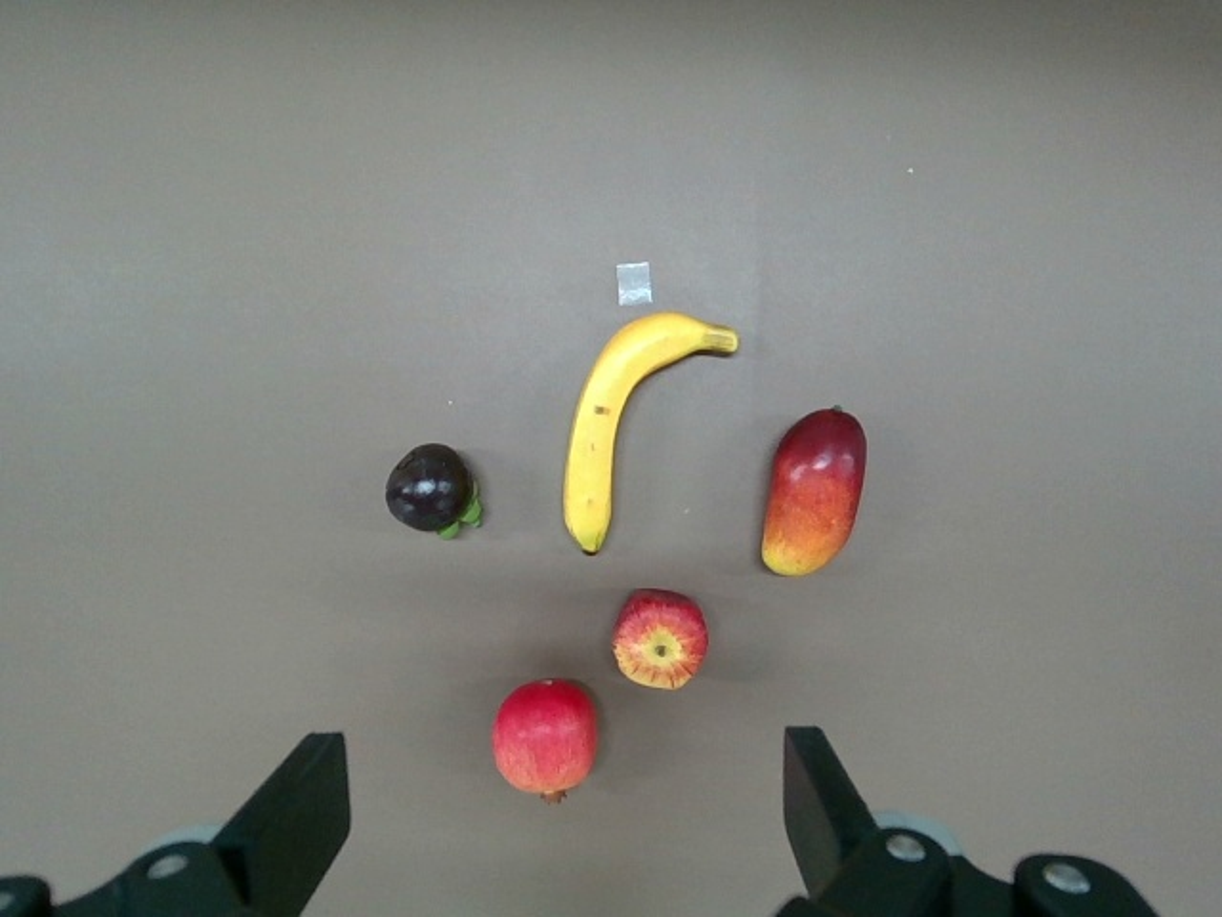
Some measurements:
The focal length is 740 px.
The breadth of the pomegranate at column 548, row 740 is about 7 cm.
